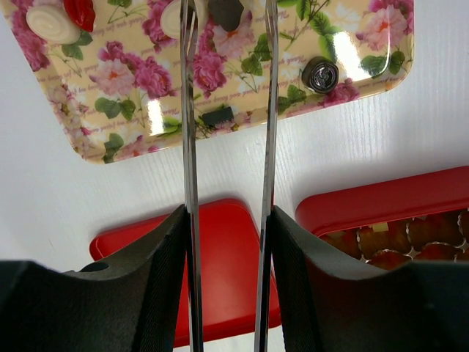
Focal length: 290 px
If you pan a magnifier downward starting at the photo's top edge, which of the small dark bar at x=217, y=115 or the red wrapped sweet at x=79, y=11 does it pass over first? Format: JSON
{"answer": "the red wrapped sweet"}
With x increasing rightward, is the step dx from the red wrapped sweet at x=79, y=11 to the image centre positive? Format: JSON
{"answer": "yes"}
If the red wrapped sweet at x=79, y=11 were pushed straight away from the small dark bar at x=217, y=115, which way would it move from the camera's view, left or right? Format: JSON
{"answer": "left"}
